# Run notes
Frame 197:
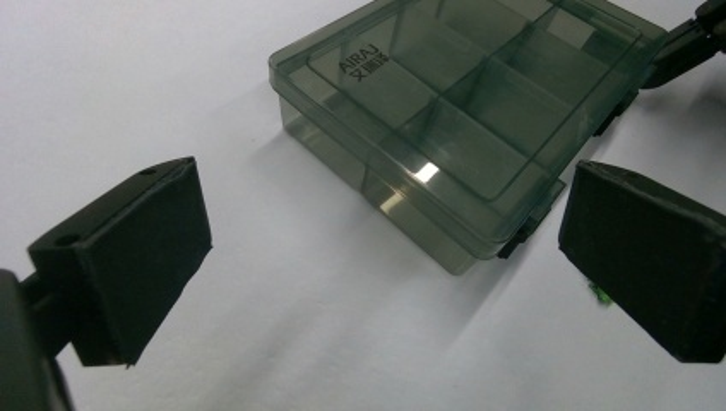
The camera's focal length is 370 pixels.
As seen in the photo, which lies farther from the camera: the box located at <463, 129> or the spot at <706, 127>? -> spot at <706, 127>
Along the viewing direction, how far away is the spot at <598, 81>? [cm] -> 19.6
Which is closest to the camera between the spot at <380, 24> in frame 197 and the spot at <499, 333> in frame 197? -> spot at <499, 333> in frame 197
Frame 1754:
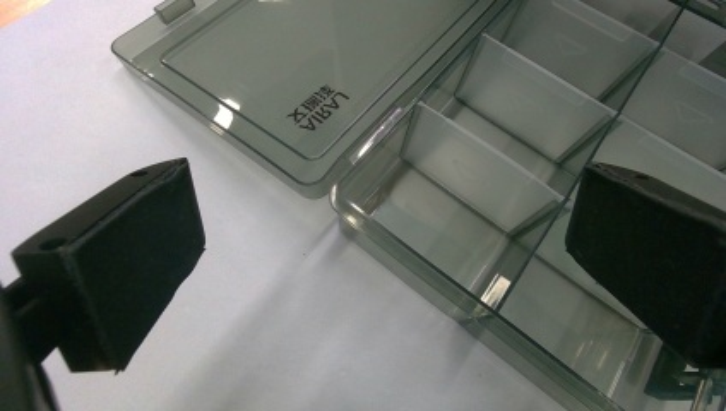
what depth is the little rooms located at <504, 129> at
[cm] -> 18.6
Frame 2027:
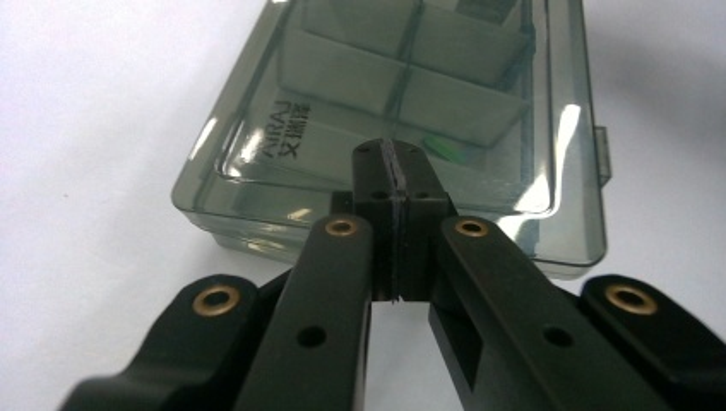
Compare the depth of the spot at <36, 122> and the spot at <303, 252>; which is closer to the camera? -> spot at <303, 252>
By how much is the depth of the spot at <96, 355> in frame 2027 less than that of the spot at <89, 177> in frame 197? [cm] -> 4.2
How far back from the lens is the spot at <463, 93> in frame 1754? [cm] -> 18.6
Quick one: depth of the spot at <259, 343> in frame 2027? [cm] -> 6.0
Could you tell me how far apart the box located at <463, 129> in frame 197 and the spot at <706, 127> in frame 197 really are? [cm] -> 21.0
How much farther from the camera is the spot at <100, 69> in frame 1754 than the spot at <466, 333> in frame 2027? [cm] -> 11.2
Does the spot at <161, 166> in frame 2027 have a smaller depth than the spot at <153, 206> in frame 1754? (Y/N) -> N.
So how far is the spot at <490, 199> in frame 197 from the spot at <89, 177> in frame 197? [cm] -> 18.8
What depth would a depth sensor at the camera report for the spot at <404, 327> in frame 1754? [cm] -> 14.7
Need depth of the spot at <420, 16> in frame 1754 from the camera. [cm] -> 20.1
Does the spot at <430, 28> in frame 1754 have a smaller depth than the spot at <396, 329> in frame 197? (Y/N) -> N.
